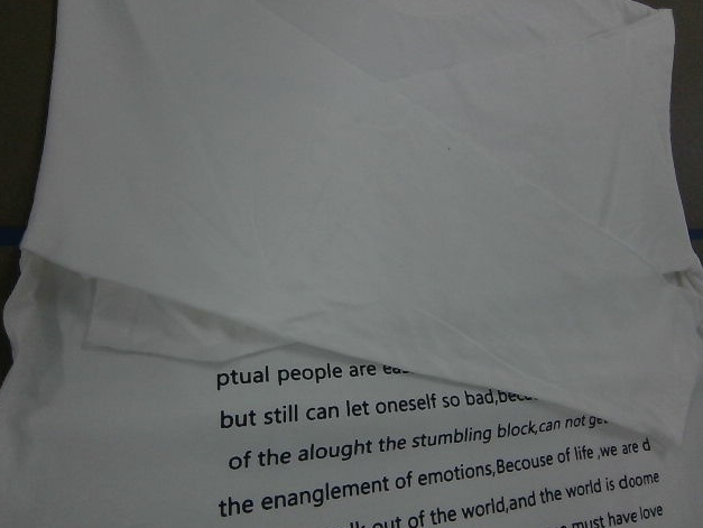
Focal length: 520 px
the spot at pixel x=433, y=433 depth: 32 centimeters.
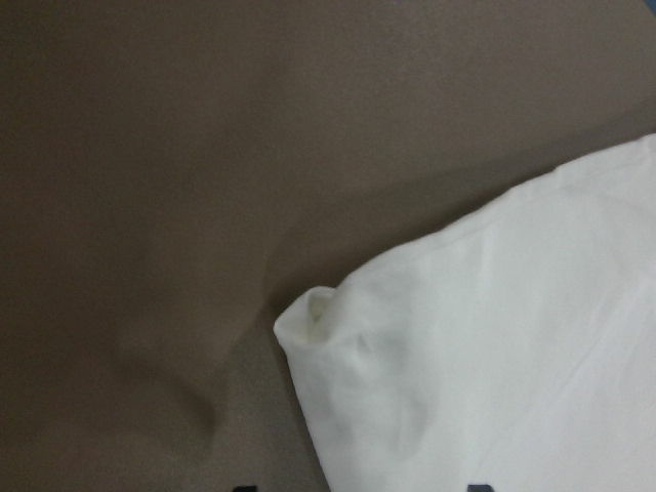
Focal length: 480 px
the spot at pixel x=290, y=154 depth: 16 centimeters.
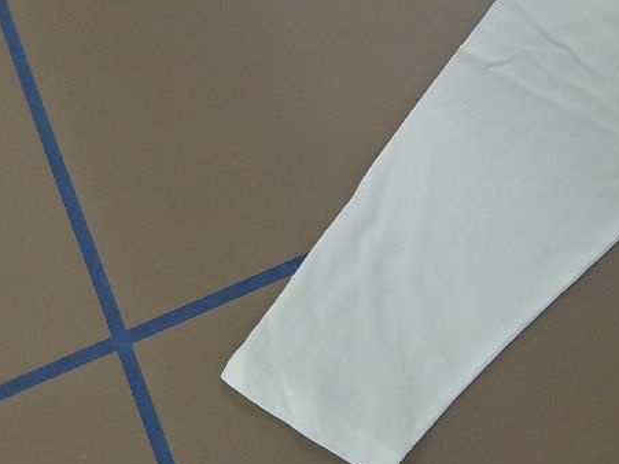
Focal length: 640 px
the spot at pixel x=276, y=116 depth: 47 centimeters.
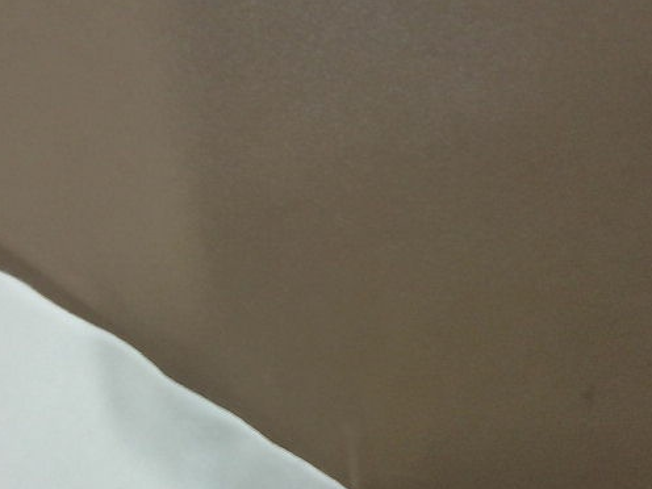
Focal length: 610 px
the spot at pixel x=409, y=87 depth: 15 centimeters.
